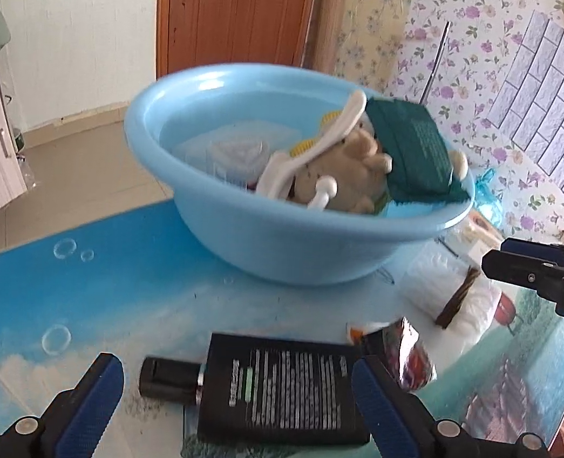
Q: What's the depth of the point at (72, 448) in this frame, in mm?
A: 55 mm.
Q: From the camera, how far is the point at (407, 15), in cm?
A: 128.1 cm.
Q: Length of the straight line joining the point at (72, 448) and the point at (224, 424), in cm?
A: 8.6 cm.
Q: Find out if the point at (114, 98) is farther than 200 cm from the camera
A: No.
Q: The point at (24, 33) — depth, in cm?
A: 86.3 cm.
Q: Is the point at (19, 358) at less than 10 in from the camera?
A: Yes.
